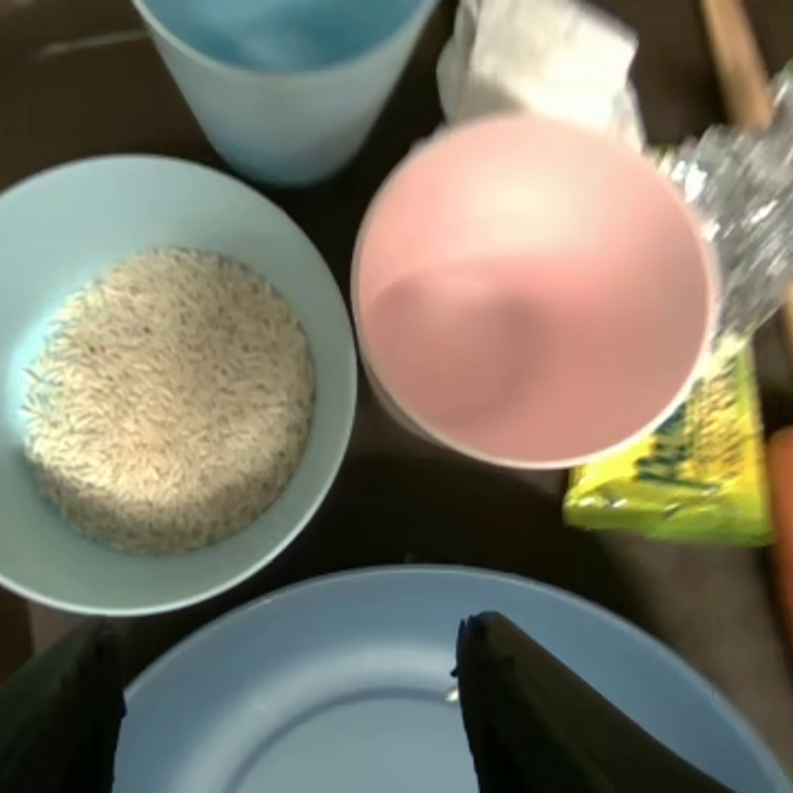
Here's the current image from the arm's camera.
[request] Is the white rice closer to the image's right edge than to its left edge?
[reply] no
[request] After exchanging the two side halves of this picture, would the left half contain the bowl located at (x=106, y=208)?
[reply] no
[request] Would pushing the white rice to the right, as seen from the camera, move it toward the pinkish-white plastic cup located at (x=509, y=283)?
[reply] yes
[request] Which side should I shove the light-blue cup located at (x=269, y=78) from, left or right, so it slides out of the frame across the more distant side edge?
[reply] left
[request] In a Cartesian frame with y pointing up over the image, would subtracting the y of the light-blue cup located at (x=269, y=78) from the y of the pinkish-white plastic cup located at (x=509, y=283) give a negative or positive number?
[reply] negative
[request] If this photo were mirrored horizontally, which would appear on the right, the light-blue cup located at (x=269, y=78) or the pinkish-white plastic cup located at (x=509, y=283)?
[reply] the light-blue cup
